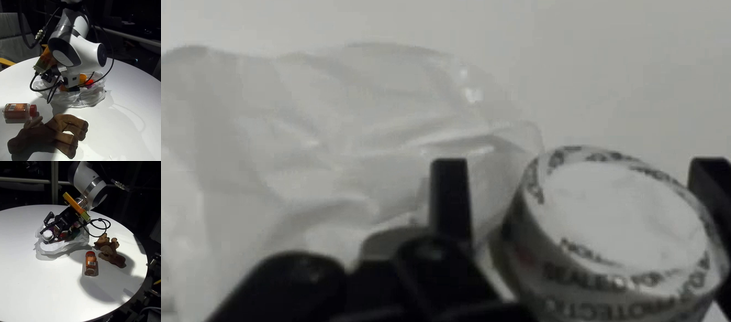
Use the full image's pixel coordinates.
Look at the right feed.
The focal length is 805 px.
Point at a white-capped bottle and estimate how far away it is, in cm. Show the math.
Position in the image: (626, 224)
Opposite edges: (515, 201), (712, 304)
Apparent size = √((712 - 515)² + (304 - 201)²) = 222 px
True size ≈ 3.7 cm
Distance from the camera = focal length · true size / apparent size = 805 · 3.7 / 222 = 13.4 cm
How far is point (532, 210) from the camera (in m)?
0.143
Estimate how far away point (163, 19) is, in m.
0.225
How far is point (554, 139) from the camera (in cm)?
28.4
